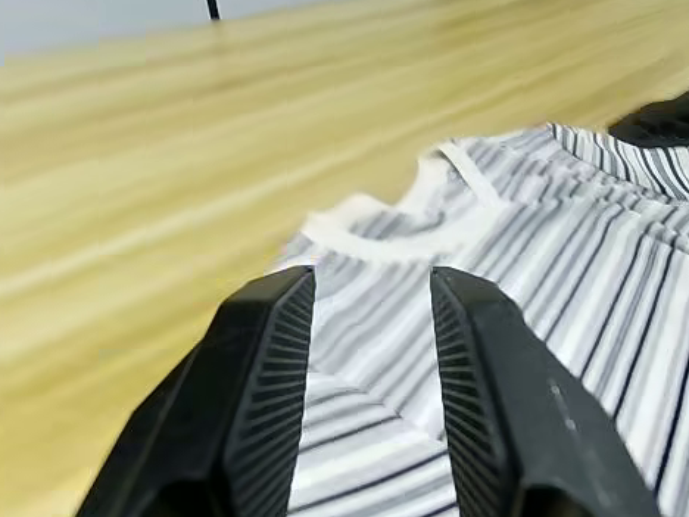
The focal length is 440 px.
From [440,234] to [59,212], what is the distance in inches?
10.47

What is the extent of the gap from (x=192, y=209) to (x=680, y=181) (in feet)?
1.151

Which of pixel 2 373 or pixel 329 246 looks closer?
pixel 2 373

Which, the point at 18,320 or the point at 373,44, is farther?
the point at 373,44

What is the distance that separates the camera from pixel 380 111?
0.447 m

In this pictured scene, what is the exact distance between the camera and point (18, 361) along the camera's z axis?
0.229 metres

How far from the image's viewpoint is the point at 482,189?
31.6 cm

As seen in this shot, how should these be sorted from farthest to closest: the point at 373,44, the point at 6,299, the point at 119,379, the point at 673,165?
the point at 373,44, the point at 673,165, the point at 6,299, the point at 119,379

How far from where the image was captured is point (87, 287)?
0.878ft

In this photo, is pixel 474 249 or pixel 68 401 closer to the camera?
pixel 68 401

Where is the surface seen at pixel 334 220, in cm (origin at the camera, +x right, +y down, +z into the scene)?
(-0.6, -2.6, 30.4)

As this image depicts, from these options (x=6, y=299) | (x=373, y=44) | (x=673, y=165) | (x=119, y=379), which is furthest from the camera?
(x=373, y=44)

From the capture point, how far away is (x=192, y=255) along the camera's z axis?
0.935 feet

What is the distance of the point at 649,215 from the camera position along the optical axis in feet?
0.901

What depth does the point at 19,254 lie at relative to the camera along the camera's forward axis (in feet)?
0.978

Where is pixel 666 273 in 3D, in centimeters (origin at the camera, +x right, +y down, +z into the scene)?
(18.1, 0.8, 23.7)

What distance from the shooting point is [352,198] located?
324 millimetres

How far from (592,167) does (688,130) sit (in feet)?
0.215

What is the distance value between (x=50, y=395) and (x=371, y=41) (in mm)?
601

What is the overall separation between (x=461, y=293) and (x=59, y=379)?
21.3cm

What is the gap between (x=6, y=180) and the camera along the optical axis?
1.230 feet

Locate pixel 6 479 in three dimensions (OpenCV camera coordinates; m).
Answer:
(-0.129, 0.085, 0.182)
